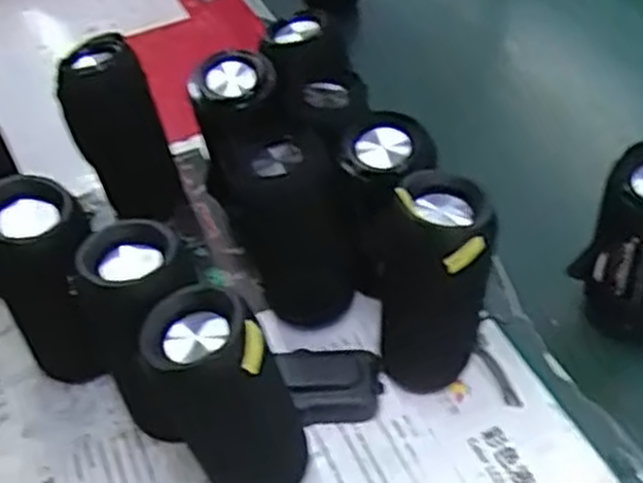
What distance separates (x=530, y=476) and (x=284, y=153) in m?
0.259

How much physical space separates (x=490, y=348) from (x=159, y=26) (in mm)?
569

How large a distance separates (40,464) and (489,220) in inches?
13.31

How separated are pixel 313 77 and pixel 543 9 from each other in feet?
2.731

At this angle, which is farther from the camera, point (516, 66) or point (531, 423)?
point (516, 66)

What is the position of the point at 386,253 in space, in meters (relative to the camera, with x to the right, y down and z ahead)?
(0.047, 0.009, 0.573)

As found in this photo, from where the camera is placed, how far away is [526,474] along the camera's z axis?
50.3 cm

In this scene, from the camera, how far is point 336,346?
0.573m

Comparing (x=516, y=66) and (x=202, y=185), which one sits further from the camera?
(x=516, y=66)

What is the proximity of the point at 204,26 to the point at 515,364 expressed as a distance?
0.570 m

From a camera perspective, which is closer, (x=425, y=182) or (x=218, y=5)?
(x=425, y=182)

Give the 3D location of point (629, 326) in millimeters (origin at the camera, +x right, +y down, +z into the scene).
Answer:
(220, 61, 564)

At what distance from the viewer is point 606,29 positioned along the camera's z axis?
1228 mm

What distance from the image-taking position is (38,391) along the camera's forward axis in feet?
1.919

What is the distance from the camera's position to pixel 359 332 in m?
0.582

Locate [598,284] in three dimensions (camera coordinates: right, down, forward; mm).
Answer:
(195, 30, 554)

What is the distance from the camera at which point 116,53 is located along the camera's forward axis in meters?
0.603

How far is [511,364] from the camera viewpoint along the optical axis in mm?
550

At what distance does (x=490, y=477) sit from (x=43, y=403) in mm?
317

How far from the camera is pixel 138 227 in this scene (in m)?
0.464

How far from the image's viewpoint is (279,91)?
0.583 m

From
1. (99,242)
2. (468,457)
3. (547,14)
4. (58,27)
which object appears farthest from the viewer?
(547,14)

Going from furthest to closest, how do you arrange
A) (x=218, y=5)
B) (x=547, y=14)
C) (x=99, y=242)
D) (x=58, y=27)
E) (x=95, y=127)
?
1. (x=547, y=14)
2. (x=58, y=27)
3. (x=218, y=5)
4. (x=95, y=127)
5. (x=99, y=242)
